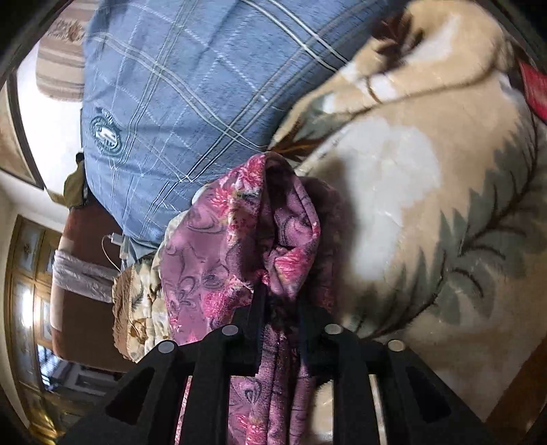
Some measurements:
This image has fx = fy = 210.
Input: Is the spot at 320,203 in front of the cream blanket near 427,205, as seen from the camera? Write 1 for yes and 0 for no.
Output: 0
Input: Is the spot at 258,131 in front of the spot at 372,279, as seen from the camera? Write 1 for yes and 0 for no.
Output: 0
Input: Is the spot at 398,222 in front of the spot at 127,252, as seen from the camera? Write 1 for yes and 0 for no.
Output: 1
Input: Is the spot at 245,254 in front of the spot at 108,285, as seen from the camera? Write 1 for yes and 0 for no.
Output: 1
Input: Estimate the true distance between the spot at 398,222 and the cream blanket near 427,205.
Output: 1.9 centimetres.
